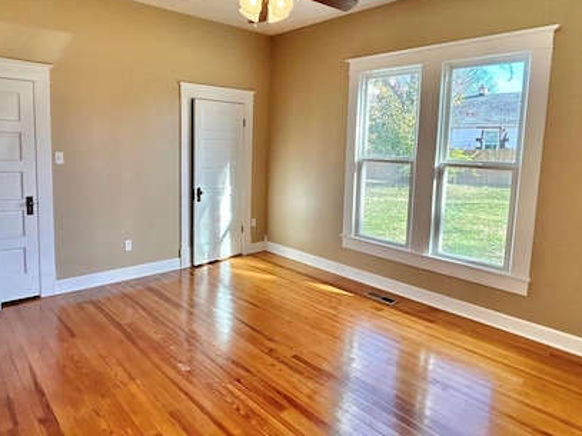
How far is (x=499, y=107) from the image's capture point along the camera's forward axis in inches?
130

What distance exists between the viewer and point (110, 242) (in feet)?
13.4

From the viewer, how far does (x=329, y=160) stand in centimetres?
464

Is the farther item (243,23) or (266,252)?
(266,252)

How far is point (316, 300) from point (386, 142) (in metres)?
1.78

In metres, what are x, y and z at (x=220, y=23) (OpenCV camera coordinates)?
(-0.85, -2.36, 4.50)

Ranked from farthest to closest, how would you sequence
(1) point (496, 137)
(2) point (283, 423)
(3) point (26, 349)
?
(1) point (496, 137) → (3) point (26, 349) → (2) point (283, 423)

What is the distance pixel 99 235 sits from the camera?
3.98 m

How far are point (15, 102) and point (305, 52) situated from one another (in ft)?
10.4

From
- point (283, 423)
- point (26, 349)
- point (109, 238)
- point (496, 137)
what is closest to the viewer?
point (283, 423)

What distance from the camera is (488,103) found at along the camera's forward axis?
3359 mm

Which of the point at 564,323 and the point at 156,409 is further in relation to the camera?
the point at 564,323

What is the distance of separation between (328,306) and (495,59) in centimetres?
259

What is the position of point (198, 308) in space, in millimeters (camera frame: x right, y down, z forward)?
(-859, 805, 3621)

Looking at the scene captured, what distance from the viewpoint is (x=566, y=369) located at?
2935 millimetres

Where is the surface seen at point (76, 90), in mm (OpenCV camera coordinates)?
(-2076, -1235, 3579)

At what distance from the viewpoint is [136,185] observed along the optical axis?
13.6 ft

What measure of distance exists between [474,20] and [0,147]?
167 inches

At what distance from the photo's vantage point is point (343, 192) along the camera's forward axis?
4.54 meters

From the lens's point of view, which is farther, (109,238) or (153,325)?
(109,238)

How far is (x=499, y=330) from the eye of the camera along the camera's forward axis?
348 cm

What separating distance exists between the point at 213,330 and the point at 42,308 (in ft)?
5.38

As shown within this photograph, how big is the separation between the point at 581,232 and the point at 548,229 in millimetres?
203
